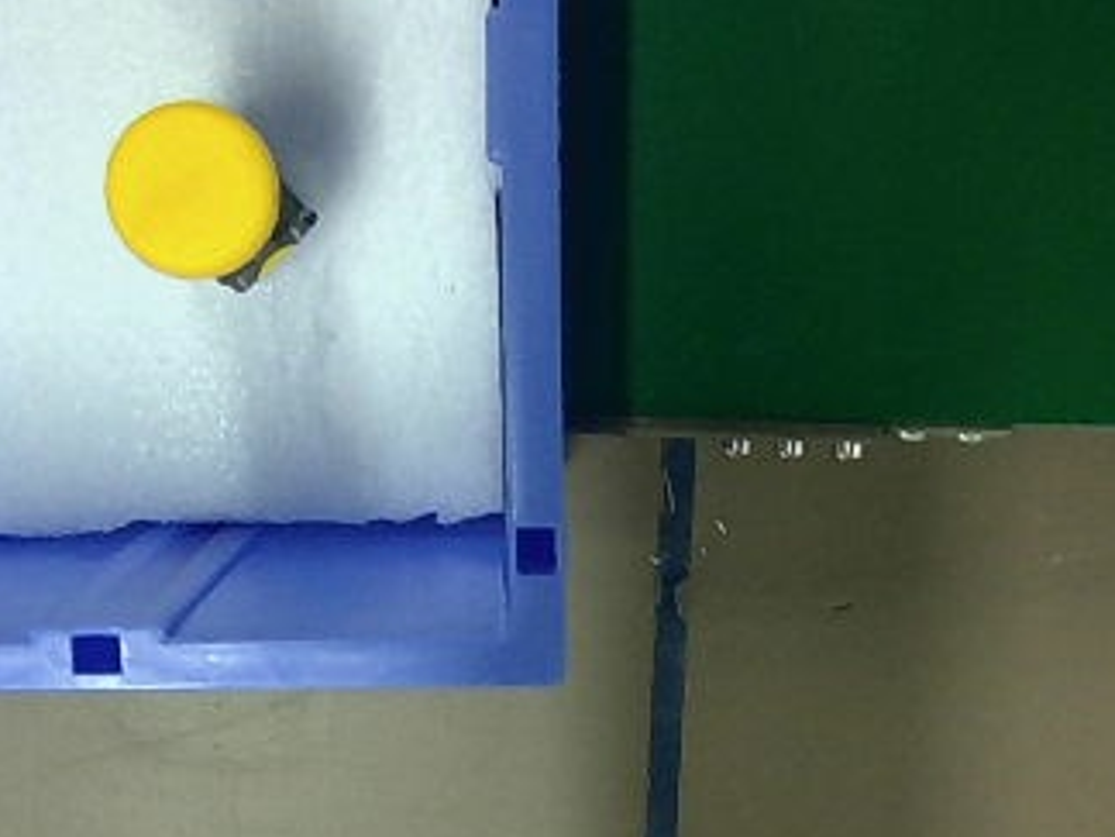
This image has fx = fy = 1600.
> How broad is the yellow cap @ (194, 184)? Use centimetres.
3.8
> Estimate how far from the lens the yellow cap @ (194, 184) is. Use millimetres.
355
